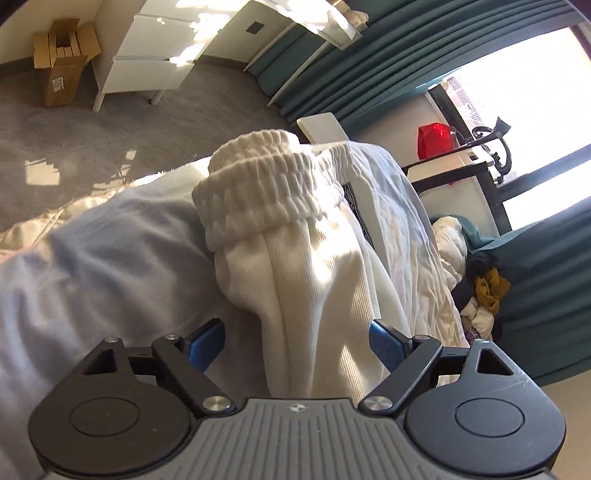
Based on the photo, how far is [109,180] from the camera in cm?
76.2

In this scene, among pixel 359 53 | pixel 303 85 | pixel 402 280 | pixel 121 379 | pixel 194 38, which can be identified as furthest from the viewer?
pixel 303 85

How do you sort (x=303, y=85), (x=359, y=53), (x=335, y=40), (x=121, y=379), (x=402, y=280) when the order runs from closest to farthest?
(x=121, y=379), (x=402, y=280), (x=335, y=40), (x=359, y=53), (x=303, y=85)

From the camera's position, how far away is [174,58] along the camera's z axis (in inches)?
29.33

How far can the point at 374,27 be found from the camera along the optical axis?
1.18 meters

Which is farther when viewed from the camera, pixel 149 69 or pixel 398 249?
pixel 149 69

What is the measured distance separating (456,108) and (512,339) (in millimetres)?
1634

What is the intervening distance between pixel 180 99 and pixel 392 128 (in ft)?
4.01

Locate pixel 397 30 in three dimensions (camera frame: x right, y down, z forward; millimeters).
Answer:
(579, -1340, 1130)

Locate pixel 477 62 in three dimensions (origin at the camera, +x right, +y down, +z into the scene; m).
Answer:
(1.059, -1.163, 1.059)

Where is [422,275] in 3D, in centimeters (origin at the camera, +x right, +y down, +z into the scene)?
(25.8, 3.6, 53.5)

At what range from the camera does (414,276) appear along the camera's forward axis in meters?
0.50

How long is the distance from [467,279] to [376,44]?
1.44m

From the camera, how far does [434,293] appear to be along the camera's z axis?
1.820 feet

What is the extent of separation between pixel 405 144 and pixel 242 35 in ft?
3.97

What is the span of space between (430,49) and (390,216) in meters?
1.39

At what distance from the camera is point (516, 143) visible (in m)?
1.24

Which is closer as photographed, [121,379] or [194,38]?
[121,379]

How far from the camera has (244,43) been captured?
131.7 cm

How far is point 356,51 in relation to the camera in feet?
4.29

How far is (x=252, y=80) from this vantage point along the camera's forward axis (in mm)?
1622

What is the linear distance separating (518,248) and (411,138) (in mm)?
928

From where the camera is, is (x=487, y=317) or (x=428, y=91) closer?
(x=487, y=317)
